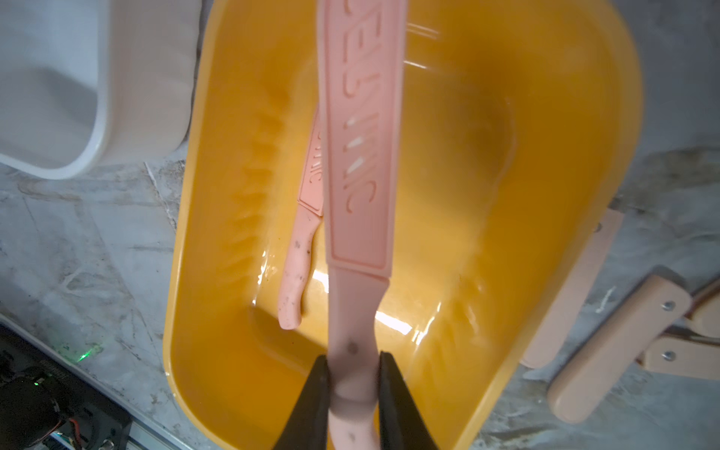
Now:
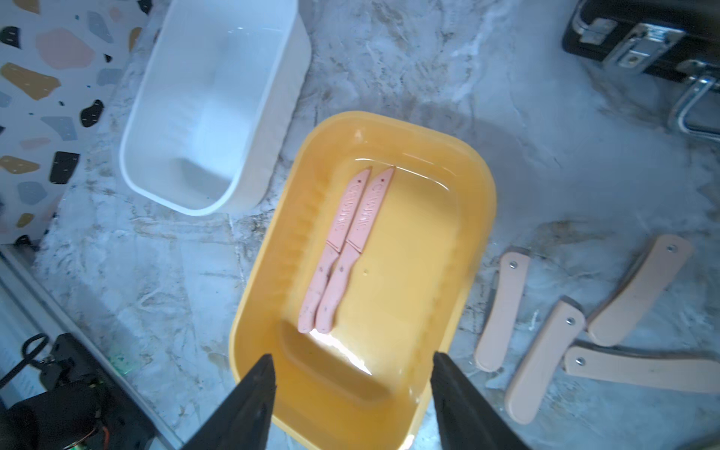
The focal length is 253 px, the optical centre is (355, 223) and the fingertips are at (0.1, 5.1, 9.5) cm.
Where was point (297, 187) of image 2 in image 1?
[222, 114]
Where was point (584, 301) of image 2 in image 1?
[691, 274]
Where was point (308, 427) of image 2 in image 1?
out of view
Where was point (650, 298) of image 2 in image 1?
out of view
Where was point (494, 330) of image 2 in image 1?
[555, 318]
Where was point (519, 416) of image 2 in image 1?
[566, 415]
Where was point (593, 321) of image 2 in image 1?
[704, 306]
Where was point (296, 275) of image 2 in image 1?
[261, 249]
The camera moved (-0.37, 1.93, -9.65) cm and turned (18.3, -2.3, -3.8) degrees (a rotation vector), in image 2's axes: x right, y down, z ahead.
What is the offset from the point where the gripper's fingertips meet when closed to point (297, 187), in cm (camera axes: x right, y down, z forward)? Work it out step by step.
Same point in image 1: (222, 114)
Lens distortion: small
Without the rotation = (222, 114) rotated by (-18.3, 2.3, 3.8) degrees = (249, 195)
Disparity in x = 249 − 297 = -48 px
Pixels from centre = 249 − 355 = -106 px
Depth = (focal length × move right − pixels from centre × move ahead) / disparity = (253 × (-0.37) − (-106) × (-9.65)) / (-48) = (-93.61 − 1022.9) / (-48) = -1116.51 / (-48) = 23.3 cm
Right of the camera ≈ -5.3 cm
Down from the camera ≈ -3.1 cm
Offset = (right, down, depth) − fingertips = (-5.3, -3.1, 23.3) − (0.1, 5.1, 9.5) = (-5.4, -8.2, 13.8) cm
Between the fingers? no
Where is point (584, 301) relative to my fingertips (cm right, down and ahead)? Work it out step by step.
Same point in image 1: (691, 274)
Lens distortion: small
Without the rotation = (691, 274) rotated by (-18.3, 2.3, 3.8) degrees = (768, 403)
Disparity in x = 768 − 584 = 184 px
Pixels from centre = 768 − 355 = 413 px
Depth = (focal length × move right − pixels from centre × move ahead) / disparity = (253 × (-0.37) − 413 × (-9.65)) / 184 = (-93.61 − (-3985.45)) / 184 = 3891.84 / 184 = 21.2 cm
Right of the camera ≈ 19.3 cm
Down from the camera ≈ 6.1 cm
Offset = (right, down, depth) − fingertips = (19.3, 6.1, 21.2) − (0.1, 5.1, 9.5) = (19.2, 1.0, 11.7) cm
Between the fingers? no
